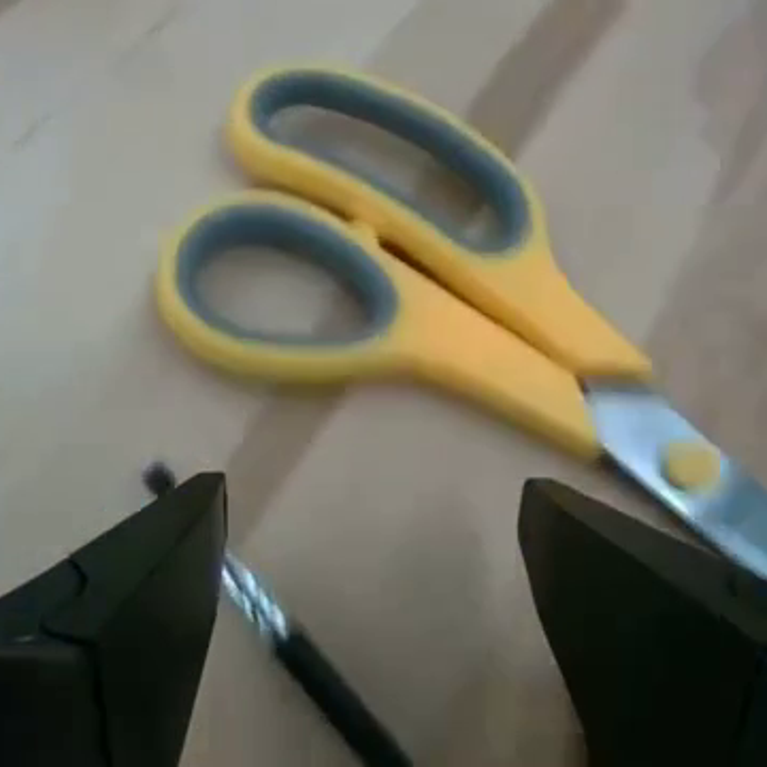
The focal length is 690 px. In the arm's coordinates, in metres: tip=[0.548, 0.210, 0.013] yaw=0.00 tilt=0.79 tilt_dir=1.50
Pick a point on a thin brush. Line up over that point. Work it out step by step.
Thin brush: at (309, 665)
Where the gripper would land: (362, 529)
Error right in the picture: about -0.010 m
Error up in the picture: about -0.023 m
Picture right, in the arm's axes = (cos(yaw), sin(yaw)) = (cos(0.00), sin(0.00)) = (1.000, 0.000)
Picture up, in the arm's axes = (-sin(yaw), cos(yaw)) = (0.000, 1.000)
Move = error right * picture right + error up * picture up = -0.010 * (1.000, 0.000) + (-0.023) * (0.000, 1.000) = (-0.010, -0.023) m
Goal = tip + move = (0.548, 0.210) + (-0.010, -0.023) = (0.538, 0.187) m
Length of the move = sqrt((-0.010)^2 + (-0.023)^2) = 0.025 m
Lined up before moving (within 0.02 m)? 0.025 >= 0.02, so no
